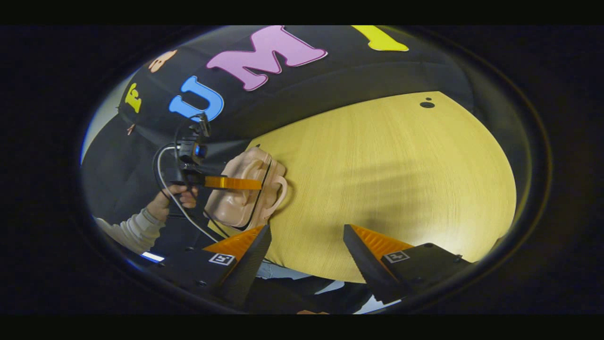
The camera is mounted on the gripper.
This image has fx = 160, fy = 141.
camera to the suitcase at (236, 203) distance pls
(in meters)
0.356m

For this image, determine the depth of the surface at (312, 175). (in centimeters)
45.7cm

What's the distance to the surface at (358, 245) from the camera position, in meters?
0.107m

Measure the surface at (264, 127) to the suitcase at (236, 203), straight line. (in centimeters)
51.6cm

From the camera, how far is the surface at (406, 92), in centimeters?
44.0cm

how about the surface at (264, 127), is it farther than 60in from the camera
no

